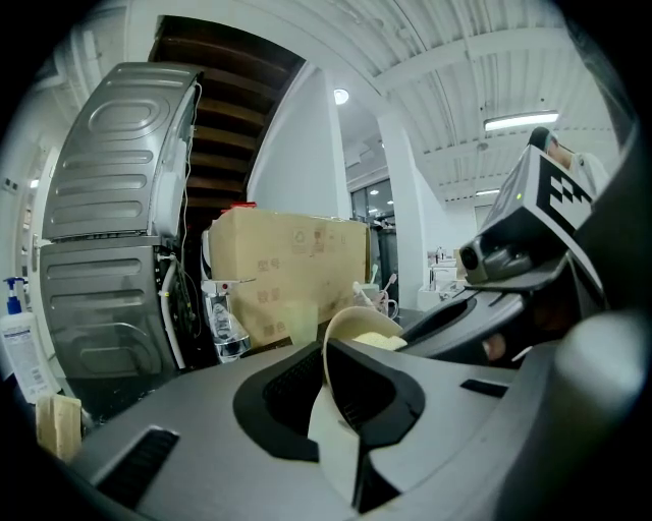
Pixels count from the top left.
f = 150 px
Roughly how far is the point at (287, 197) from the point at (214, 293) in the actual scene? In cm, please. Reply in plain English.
Looks like 111.6 centimeters.
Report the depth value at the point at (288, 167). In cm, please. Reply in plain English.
Approximately 114.3 centimeters.
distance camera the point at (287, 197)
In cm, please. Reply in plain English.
It's about 117.1 centimeters away.
